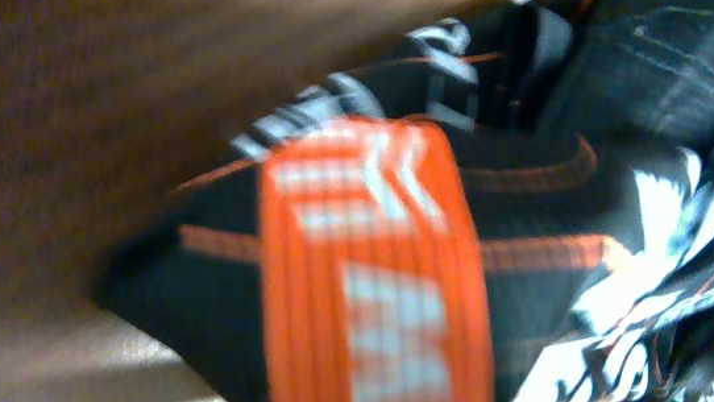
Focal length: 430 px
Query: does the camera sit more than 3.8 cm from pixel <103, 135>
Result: yes
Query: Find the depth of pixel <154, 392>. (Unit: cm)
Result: roughly 8.1 cm
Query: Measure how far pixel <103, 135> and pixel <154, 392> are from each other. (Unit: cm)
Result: roughly 5.0 cm
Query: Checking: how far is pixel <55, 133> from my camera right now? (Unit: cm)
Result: roughly 5.8 cm
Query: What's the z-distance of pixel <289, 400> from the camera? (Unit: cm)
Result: roughly 5.3 cm
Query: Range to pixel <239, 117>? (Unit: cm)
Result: roughly 6.9 cm
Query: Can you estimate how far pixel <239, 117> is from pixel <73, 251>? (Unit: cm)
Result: roughly 3.1 cm
